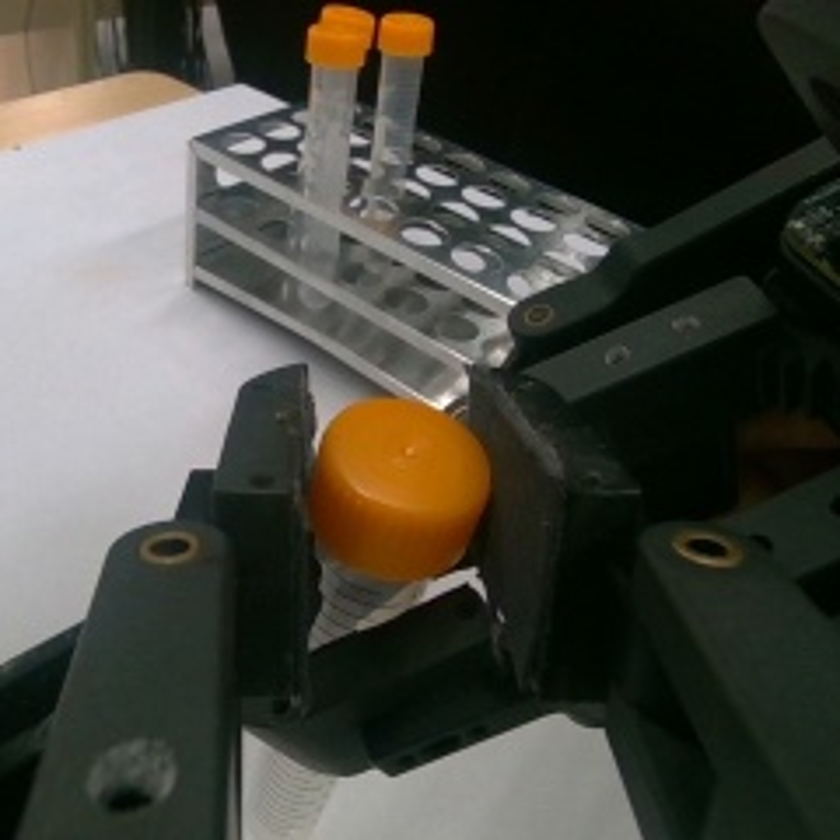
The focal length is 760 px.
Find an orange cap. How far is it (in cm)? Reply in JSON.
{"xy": [400, 477], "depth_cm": 9.0}
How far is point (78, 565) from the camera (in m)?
0.244
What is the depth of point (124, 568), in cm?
6.8
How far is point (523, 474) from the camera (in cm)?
8.3
